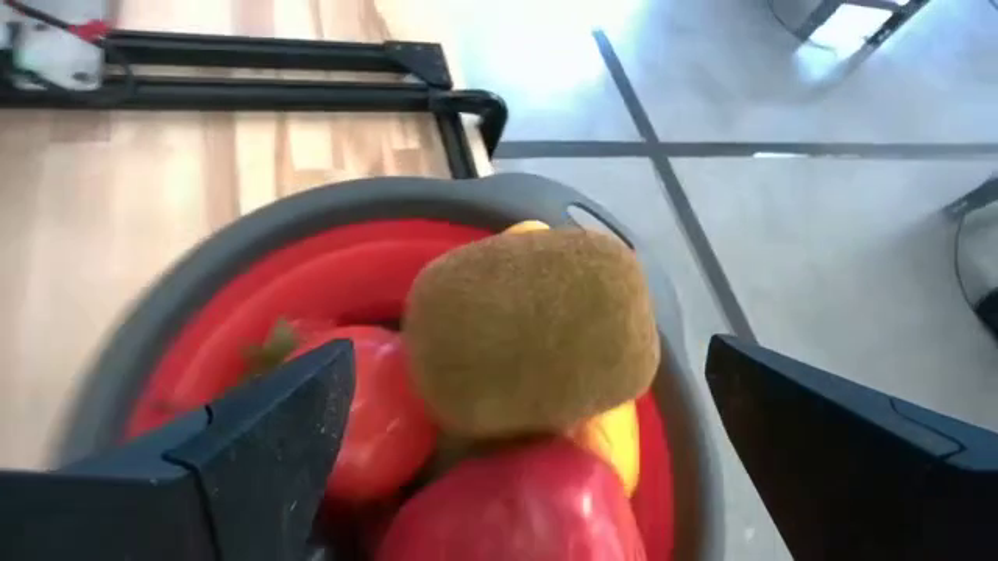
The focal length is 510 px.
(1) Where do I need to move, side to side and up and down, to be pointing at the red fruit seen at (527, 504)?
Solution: 0.3 cm left / 3.7 cm down
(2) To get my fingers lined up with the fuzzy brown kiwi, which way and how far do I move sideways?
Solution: 0.1 cm left
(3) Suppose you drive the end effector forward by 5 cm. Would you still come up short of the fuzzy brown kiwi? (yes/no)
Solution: No
